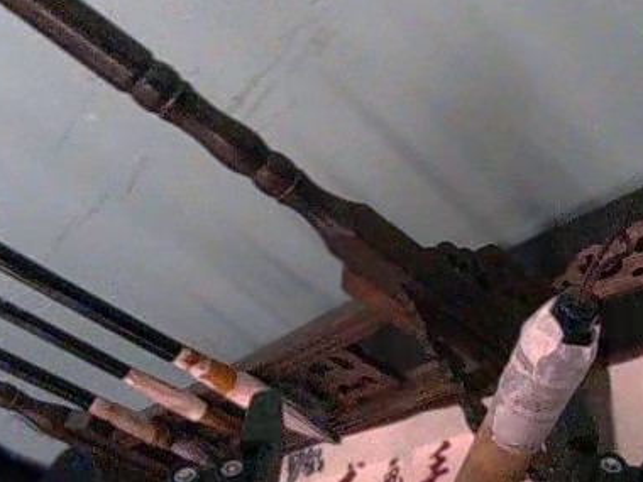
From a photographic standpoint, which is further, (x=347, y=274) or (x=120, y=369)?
(x=120, y=369)

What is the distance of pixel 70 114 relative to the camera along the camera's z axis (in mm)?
376

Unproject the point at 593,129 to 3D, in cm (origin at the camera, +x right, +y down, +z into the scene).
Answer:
(12.5, -5.1, 29.3)

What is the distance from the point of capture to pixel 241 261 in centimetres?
45.6

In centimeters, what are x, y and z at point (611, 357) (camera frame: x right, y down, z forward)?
(11.8, 4.8, 26.4)

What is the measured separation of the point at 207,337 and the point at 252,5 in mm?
330

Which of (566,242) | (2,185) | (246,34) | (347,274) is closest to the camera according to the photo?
(347,274)

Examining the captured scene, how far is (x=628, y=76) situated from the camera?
0.27 metres

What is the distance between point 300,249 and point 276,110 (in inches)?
4.60

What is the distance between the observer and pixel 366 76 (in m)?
0.30

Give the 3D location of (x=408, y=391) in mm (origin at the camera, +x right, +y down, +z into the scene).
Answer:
(35, 60, 267)

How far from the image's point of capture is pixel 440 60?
0.28 m

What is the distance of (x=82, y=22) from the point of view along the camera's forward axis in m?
0.17

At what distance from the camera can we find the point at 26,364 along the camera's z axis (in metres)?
0.31

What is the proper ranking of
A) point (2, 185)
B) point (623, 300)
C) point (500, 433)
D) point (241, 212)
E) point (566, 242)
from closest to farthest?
point (500, 433)
point (623, 300)
point (566, 242)
point (241, 212)
point (2, 185)

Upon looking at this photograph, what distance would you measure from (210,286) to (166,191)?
10.2 centimetres

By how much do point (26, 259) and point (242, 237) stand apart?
0.643 feet

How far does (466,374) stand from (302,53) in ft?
0.54

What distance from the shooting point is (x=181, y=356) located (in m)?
0.27

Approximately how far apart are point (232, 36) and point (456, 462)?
219 mm

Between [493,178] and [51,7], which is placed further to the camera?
[493,178]

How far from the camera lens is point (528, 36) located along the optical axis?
265 millimetres

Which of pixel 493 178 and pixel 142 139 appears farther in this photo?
pixel 142 139
